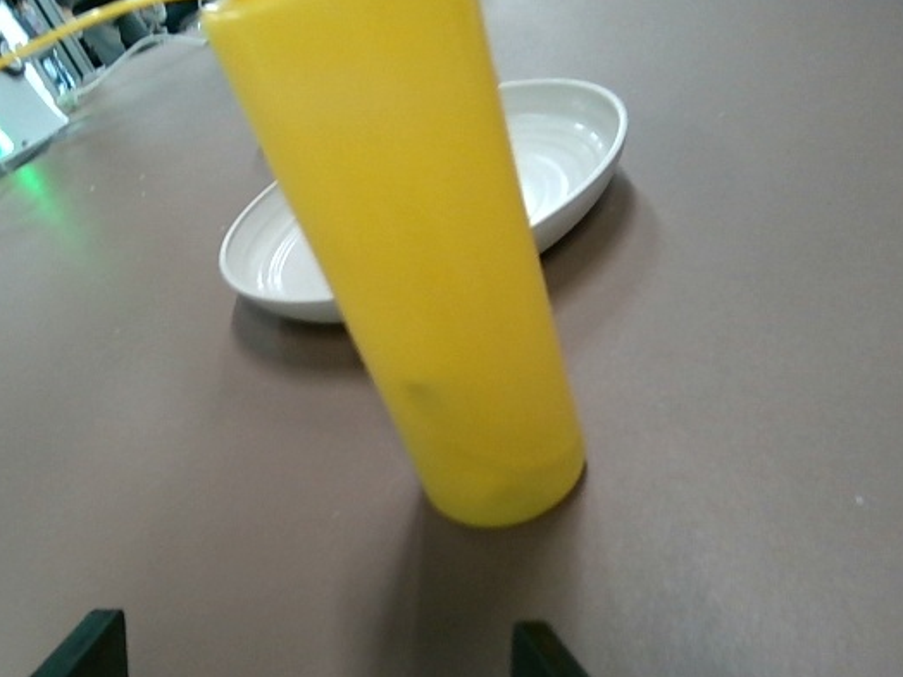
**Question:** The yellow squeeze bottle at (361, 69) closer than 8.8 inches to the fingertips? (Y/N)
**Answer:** Y

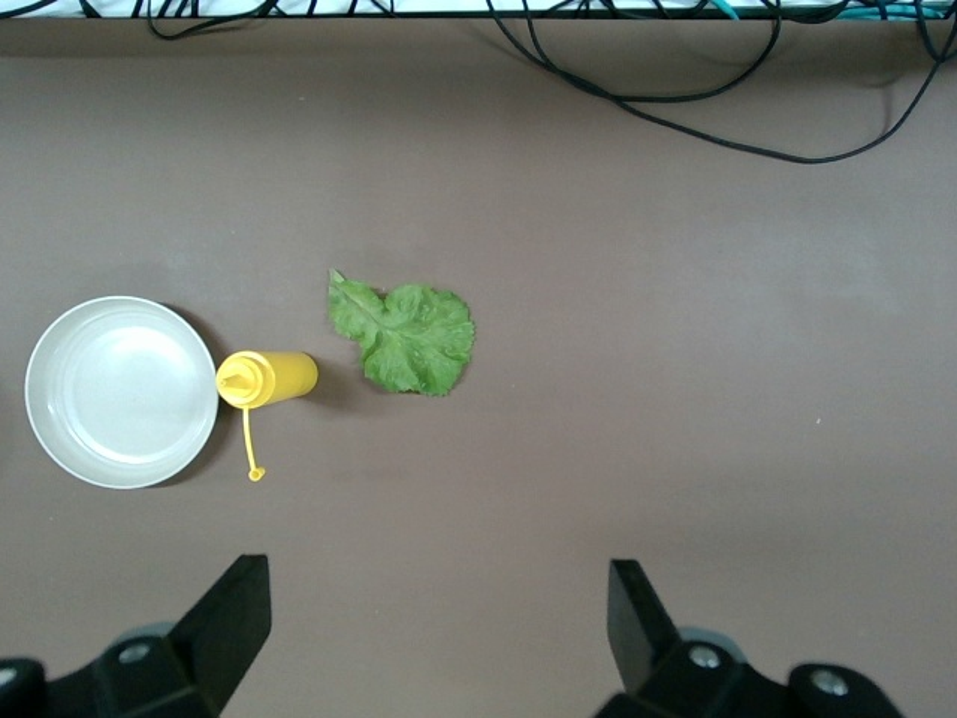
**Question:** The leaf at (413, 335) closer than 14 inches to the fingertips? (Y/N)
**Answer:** N

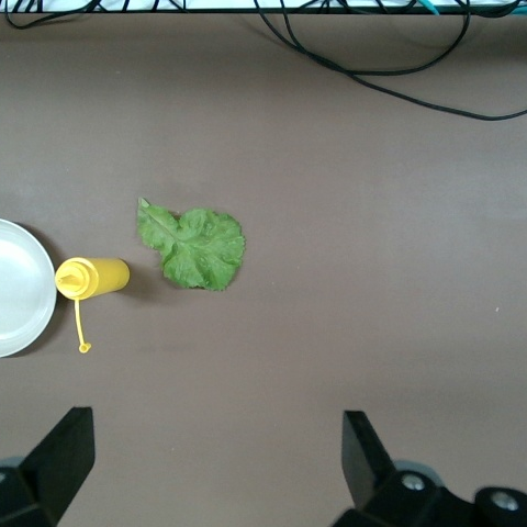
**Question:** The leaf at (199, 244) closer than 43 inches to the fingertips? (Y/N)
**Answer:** Y

